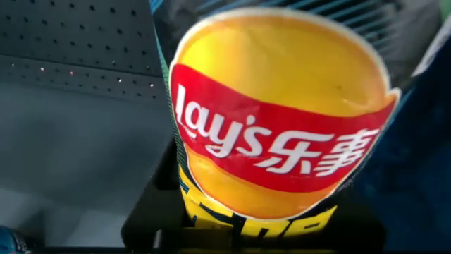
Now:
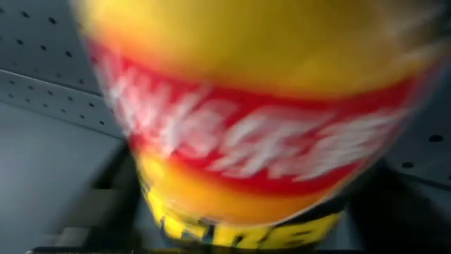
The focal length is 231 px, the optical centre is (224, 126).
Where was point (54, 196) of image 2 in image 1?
[10, 134]
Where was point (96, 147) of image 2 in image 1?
[36, 105]
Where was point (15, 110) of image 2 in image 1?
out of view
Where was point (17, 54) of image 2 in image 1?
out of view
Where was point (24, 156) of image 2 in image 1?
out of view
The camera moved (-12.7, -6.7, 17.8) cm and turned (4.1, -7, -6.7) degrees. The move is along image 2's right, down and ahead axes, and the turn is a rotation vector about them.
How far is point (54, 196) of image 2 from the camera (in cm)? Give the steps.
Match in image 1: (10, 134)
Lens distortion: small
Without the rotation = (10, 134) rotated by (-4.1, 7, 6.7) degrees = (57, 128)
Parallax in y = 128 - 196 = -68 px
Pixels from centre = 128 - 126 = 2 px
Depth = (focal length × move down - pixels from centre × move ahead) / parallax = (231 × (-6.7) - 2 × 17.8) / (-68) = (-1547.7 - 35.6) / (-68) = -1583.3 / (-68) = 23.3 cm
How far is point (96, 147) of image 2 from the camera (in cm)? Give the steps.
Match in image 1: (36, 105)
Lens distortion: small
Without the rotation = (36, 105) rotated by (-4.1, 7, 6.7) degrees = (82, 104)
Parallax in y = 104 - 147 = -43 px
Pixels from centre = 104 - 126 = -22 px
Depth = (focal length × move down - pixels from centre × move ahead) / parallax = (231 × (-6.7) - (-22) × 17.8) / (-43) = (-1547.7 - (-391.6)) / (-43) = -1156.1 / (-43) = 26.9 cm
